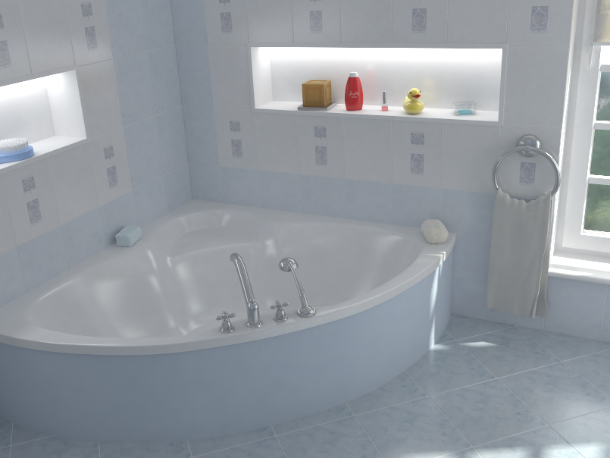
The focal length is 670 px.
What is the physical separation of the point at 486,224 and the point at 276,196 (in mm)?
1122

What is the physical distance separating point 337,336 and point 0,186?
149cm

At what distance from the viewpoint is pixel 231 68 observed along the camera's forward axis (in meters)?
3.49

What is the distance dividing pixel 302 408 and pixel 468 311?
1.12 meters

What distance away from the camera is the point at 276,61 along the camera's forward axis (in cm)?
358

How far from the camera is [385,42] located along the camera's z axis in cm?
309

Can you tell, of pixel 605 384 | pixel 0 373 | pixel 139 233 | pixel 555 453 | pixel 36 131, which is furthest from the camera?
pixel 139 233

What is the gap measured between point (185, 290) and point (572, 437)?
1868 millimetres

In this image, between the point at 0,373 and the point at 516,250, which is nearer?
the point at 0,373

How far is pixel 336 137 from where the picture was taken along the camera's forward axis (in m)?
3.38

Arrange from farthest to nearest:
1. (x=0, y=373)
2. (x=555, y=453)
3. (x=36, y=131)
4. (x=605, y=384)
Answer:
(x=36, y=131) > (x=605, y=384) > (x=0, y=373) > (x=555, y=453)

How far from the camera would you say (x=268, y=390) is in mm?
2635

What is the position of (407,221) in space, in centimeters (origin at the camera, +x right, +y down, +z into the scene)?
(51, -4, 338)

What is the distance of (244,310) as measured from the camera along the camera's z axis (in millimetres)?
3483

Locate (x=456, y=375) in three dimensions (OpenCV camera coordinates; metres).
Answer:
(0.66, 0.64, 2.96)

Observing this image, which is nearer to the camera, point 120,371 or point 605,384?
point 120,371

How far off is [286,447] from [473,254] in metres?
1.34

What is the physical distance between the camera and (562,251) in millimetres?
3307

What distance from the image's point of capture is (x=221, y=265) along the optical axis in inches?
137

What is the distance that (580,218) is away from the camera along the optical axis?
126 inches

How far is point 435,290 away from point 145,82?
1779mm

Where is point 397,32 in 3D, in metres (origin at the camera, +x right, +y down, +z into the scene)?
(0.42, -0.89, 3.05)

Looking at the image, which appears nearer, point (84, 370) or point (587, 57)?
point (84, 370)
